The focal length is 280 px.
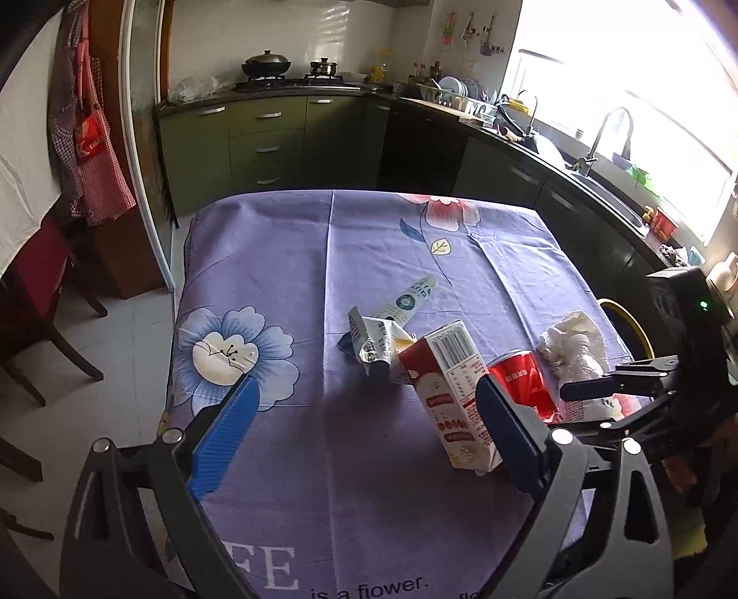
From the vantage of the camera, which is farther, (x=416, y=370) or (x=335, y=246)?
(x=335, y=246)

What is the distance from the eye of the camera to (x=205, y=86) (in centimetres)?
114.1

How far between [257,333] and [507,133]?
1095mm

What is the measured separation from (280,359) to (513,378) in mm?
205

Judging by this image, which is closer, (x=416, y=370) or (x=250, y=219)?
(x=416, y=370)

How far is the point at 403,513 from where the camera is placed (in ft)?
0.563

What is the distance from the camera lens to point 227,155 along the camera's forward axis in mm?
1357

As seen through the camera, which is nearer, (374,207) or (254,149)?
(374,207)

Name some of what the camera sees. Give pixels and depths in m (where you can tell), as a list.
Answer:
- crumpled silver carton [374, 345]: 0.214 m
- crumpled white tissue [572, 341]: 0.274 m
- sink counter [600, 184]
- white tube [411, 299]: 0.289 m
- dented red cola can [524, 382]: 0.198 m
- purple flowered tablecloth [295, 276]: 0.326 m

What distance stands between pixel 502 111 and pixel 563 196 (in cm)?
55.5

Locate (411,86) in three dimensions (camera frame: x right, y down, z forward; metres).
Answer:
(0.306, -1.462, 1.500)

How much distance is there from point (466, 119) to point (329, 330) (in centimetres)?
119.7

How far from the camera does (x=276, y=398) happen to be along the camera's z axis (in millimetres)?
224

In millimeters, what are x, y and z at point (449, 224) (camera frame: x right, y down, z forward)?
(144, -134, 463)

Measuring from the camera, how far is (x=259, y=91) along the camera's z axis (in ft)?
3.897

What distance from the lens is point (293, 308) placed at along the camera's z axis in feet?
0.962

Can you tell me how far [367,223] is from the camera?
42.2 centimetres

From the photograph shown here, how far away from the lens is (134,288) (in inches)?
41.45
